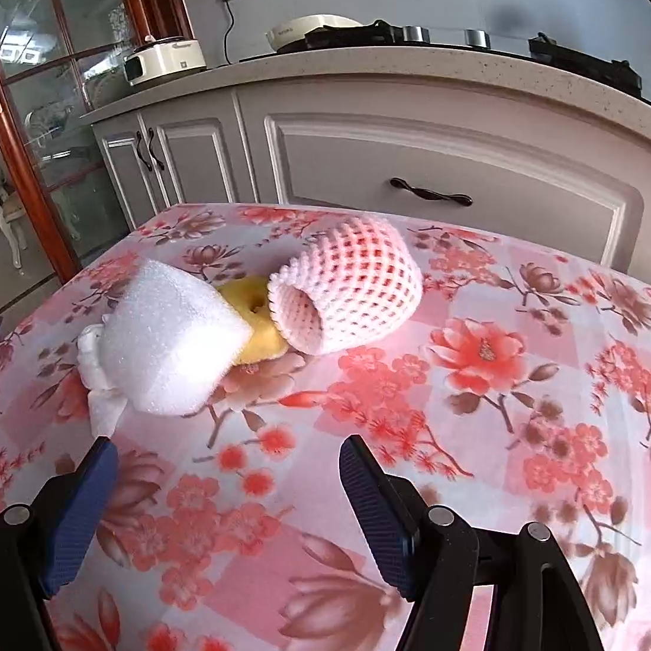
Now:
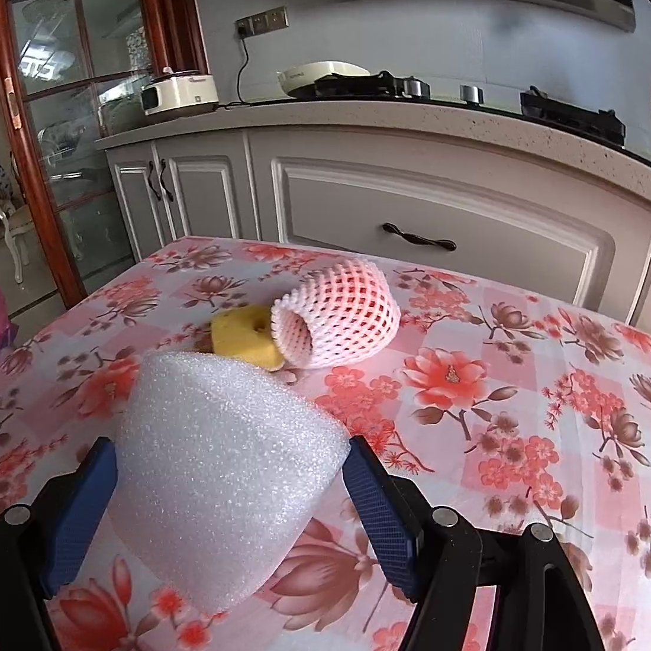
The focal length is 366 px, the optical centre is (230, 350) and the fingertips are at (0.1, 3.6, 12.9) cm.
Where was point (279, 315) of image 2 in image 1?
[277, 292]
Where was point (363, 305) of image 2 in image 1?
[379, 271]
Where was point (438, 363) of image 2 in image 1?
[469, 337]
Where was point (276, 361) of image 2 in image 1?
[278, 347]
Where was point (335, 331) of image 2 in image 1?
[349, 306]
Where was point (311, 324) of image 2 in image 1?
[318, 301]
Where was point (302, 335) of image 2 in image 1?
[309, 313]
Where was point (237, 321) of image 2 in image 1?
[231, 298]
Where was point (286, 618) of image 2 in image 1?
out of view
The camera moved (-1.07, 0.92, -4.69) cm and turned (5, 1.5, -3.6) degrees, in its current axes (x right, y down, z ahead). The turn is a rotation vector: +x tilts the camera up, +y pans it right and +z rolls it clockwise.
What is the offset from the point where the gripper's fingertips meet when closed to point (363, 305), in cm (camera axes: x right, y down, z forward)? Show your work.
Match in image 1: (379, 271)
Lens distortion: too large to triangulate
Depth: about 24.9 cm
Right of the camera: about 9.6 cm
Down from the camera: about -3.2 cm
From the fingertips = (right, down, depth) - fingertips = (9.6, -3.2, 24.9) - (0.1, 3.6, 12.9) = (9.5, -6.8, 12.0) cm
If I closed now, would that point be between the fingertips? no
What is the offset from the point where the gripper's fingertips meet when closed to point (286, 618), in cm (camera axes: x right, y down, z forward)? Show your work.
Match in image 1: out of view, so can't triangulate
Depth: about 14.5 cm
Right of the camera: about 2.8 cm
Down from the camera: about 13.4 cm
From the fingertips = (right, down, depth) - fingertips = (2.8, 13.4, 14.5) - (0.1, 3.6, 12.9) = (2.7, 9.8, 1.6) cm
If I closed now, would that point be between the fingertips? no
